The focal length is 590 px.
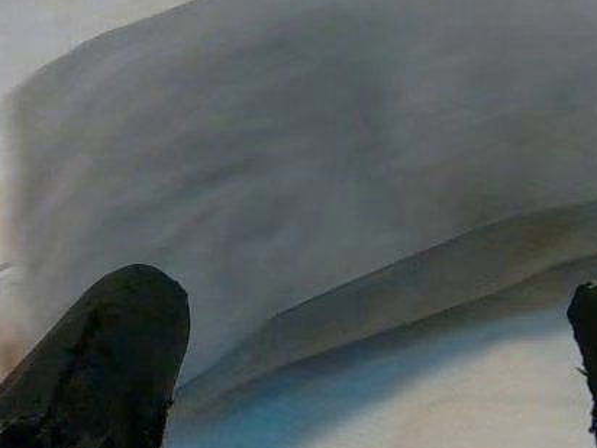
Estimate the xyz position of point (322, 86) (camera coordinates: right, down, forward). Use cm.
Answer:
(0.9, -4.8, 20.6)

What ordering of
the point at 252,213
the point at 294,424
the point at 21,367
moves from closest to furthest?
the point at 21,367
the point at 252,213
the point at 294,424

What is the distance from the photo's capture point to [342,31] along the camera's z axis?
8.55 inches

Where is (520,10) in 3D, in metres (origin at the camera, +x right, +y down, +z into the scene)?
(0.090, -0.086, 0.235)

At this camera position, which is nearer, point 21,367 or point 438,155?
point 21,367

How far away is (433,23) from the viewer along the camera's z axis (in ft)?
0.741

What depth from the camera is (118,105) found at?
21.4 cm

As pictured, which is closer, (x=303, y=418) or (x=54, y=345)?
(x=54, y=345)

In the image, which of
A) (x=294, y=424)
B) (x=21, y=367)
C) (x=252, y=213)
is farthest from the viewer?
(x=294, y=424)

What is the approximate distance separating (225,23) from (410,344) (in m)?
0.170

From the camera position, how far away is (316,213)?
19.1cm

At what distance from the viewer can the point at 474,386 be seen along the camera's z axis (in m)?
0.270

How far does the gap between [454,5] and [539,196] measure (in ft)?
0.278

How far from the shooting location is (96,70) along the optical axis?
0.234 meters

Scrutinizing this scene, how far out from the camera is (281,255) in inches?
7.22

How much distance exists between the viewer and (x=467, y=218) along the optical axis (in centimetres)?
20.2

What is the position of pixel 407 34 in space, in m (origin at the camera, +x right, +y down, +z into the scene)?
(0.041, -0.071, 0.221)

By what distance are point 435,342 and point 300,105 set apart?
0.148 meters

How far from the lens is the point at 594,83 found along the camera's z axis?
22.6 cm

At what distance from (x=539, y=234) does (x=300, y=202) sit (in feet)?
0.323

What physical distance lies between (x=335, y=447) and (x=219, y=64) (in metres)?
0.164

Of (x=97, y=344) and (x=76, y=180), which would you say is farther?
(x=76, y=180)
